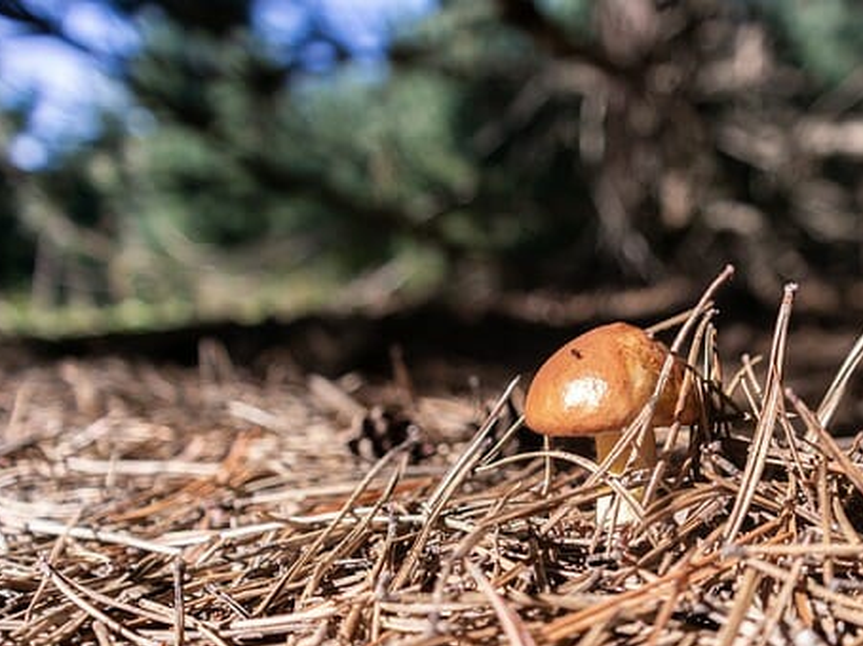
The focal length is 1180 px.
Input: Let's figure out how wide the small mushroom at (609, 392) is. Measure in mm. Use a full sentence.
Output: A grasp on the small mushroom at (609, 392) requires a jaw opening of about 36 millimeters.
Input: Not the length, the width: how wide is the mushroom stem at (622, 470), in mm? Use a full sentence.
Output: Edge to edge, the mushroom stem at (622, 470) spans 13 millimeters.
